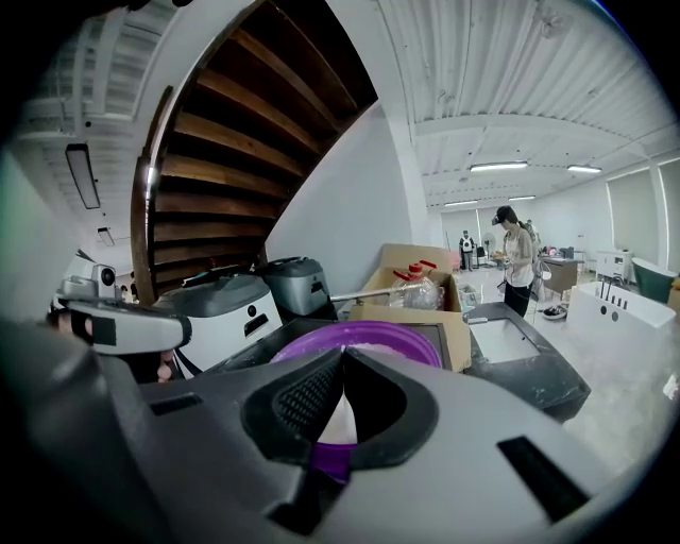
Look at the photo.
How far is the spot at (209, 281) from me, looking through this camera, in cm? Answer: 59.3 cm
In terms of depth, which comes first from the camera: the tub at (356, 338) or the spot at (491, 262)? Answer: the tub at (356, 338)
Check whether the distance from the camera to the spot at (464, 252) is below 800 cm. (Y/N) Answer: Y
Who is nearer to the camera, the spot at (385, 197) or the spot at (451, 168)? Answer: the spot at (385, 197)
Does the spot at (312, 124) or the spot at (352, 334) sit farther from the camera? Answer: the spot at (312, 124)
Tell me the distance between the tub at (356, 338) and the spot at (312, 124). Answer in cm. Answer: 161.1 cm
